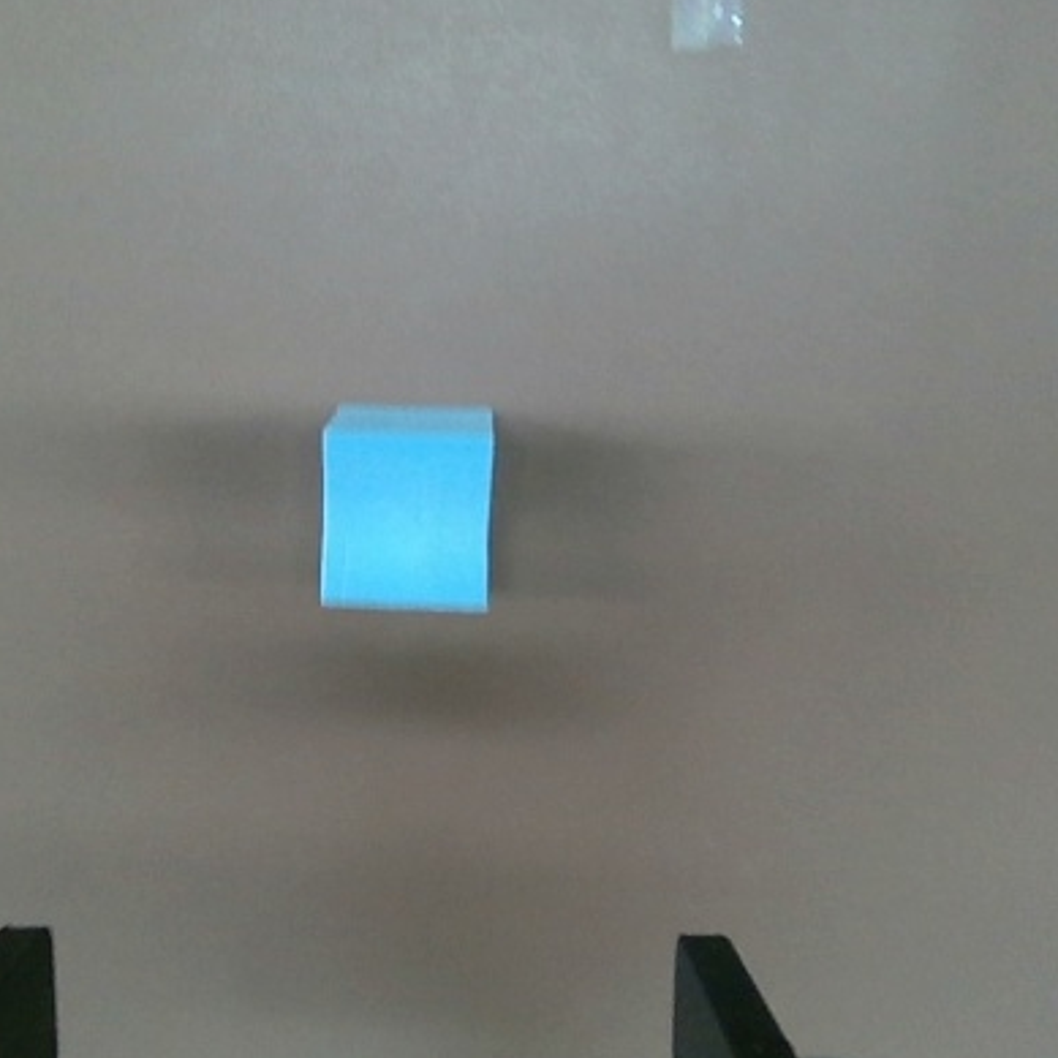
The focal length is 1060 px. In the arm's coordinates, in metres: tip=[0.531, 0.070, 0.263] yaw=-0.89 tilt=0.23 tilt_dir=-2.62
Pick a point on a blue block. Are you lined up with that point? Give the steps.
Blue block: at (406, 509)
Spot straight below the gripper: (425, 556)
Error right in the picture ≈ -0.006 m
Error up in the picture ≈ 0.016 m
Picture right, in the arm's axes = (cos(yaw), sin(yaw)) = (cos(-0.89), sin(-0.89)) = (0.629, -0.777)
Picture up, in the arm's axes = (-sin(yaw), cos(yaw)) = (0.777, 0.629)
Move = error right * picture right + error up * picture up = -0.006 * (0.629, -0.777) + 0.016 * (0.777, 0.629) = (0.009, 0.015) m
Goal = tip + move = (0.531, 0.070) + (0.009, 0.015) = (0.540, 0.085) m
Distance to move = sqrt(0.009^2 + 0.015^2) = 0.017 m
Lined up (within 0.02 m)? 0.017 < 0.02, so yes
